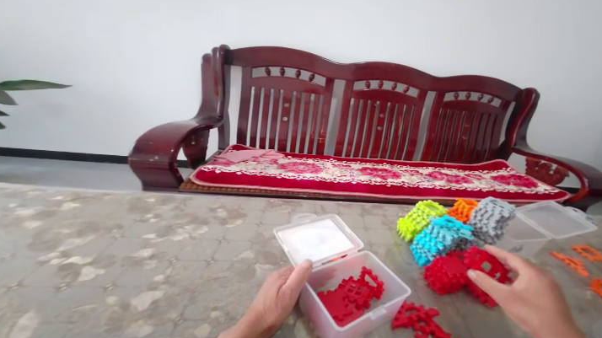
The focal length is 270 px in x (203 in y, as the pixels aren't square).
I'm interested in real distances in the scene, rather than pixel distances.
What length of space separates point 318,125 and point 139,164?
78.4 cm

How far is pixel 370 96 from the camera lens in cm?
132.2

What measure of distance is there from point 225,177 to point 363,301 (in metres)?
0.760

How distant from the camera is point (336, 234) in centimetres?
44.9

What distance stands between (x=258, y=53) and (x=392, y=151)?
914mm

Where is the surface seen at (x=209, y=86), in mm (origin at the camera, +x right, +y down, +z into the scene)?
(-403, -499, 1283)

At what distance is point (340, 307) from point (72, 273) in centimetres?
40.9

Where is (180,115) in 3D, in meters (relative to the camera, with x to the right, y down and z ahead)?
(-0.638, -0.391, 1.582)

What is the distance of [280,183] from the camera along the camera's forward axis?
1005mm

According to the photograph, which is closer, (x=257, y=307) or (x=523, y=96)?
(x=257, y=307)

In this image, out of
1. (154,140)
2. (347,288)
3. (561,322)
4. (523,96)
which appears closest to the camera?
(561,322)

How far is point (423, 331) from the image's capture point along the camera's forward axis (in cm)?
35.7

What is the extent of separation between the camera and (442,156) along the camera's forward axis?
55.69 inches

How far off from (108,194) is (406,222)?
0.665 meters

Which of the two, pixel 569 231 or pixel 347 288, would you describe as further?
pixel 569 231

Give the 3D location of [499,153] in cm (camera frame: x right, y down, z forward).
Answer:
(118.7, -12.1, 140.1)

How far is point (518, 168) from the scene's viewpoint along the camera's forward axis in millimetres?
1311

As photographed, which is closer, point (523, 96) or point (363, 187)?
point (363, 187)

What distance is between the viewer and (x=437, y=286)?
1.360ft

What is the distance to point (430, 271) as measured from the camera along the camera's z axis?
0.436 metres

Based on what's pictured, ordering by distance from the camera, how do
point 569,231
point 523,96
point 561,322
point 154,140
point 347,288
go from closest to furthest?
point 561,322 → point 347,288 → point 569,231 → point 154,140 → point 523,96

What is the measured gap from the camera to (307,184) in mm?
998

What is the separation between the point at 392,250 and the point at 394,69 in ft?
3.939
